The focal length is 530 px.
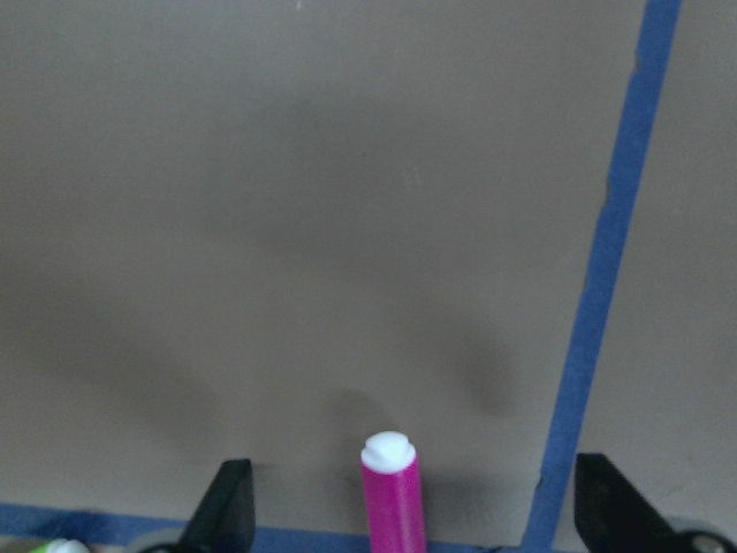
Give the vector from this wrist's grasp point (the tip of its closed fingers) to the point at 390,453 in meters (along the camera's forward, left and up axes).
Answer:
(-0.015, 0.007, 0.011)

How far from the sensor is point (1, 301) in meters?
0.137

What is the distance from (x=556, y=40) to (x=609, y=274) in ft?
0.220

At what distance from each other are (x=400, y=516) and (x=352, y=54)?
0.124 metres

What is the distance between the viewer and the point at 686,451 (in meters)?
0.167

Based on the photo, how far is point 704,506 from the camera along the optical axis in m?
0.171

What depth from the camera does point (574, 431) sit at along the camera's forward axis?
16.2 centimetres

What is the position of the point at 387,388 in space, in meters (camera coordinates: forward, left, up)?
(0.153, -0.003, -0.033)

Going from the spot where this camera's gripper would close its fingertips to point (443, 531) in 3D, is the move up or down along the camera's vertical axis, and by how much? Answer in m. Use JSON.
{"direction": "down", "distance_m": 0.019}

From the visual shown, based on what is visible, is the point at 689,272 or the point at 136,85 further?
the point at 689,272

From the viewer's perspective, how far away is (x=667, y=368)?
162 mm

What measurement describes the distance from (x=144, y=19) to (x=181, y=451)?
11.4 cm

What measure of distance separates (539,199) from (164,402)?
0.118 metres

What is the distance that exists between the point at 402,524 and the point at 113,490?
8.1cm

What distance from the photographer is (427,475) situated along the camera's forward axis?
159 millimetres

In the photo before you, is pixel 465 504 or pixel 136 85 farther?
pixel 465 504

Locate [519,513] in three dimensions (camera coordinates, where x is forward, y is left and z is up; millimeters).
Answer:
(164, -45, -74)

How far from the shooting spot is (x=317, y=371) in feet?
0.492

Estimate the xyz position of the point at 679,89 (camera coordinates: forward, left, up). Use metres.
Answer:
(0.149, -0.085, 0.051)

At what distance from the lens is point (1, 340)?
139 millimetres

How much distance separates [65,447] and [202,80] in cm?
10.6

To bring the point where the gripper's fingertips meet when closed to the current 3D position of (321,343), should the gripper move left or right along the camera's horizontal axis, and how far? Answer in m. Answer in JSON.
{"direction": "left", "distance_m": 0.026}

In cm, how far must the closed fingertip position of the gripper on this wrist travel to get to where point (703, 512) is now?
9.8

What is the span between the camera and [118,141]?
0.441 ft

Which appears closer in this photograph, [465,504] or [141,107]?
[141,107]
